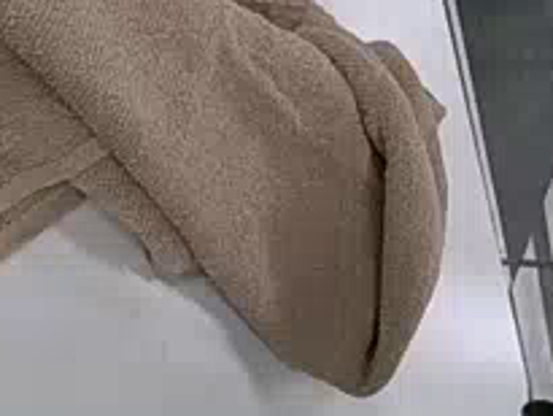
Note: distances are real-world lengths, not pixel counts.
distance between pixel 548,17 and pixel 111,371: 493 cm
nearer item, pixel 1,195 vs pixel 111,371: pixel 1,195
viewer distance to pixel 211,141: 26 cm
